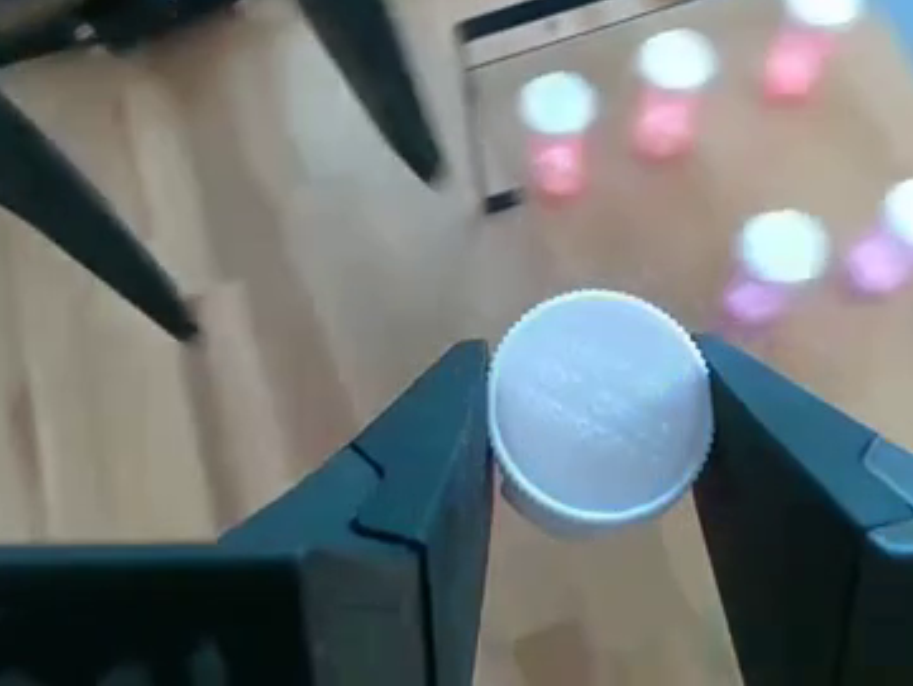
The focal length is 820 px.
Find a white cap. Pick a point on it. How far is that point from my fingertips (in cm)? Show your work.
Where the fingertips would meet: pixel (596, 371), depth ≈ 10.9 cm
White cap: pixel (603, 411), depth ≈ 9.2 cm
Forward = object depth − fingertip depth = 9.2 − 10.9 = -1.7 cm
Right of the fingertips ≈ -0.1 cm
Down from the fingertips ≈ 0.2 cm
Distance = √(forward² + right² + down²) = √((-1.7)² + (-0.1)² + 0.2²) = 1.7 cm
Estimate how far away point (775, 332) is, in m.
0.332
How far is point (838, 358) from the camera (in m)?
0.327
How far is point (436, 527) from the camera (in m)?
0.064
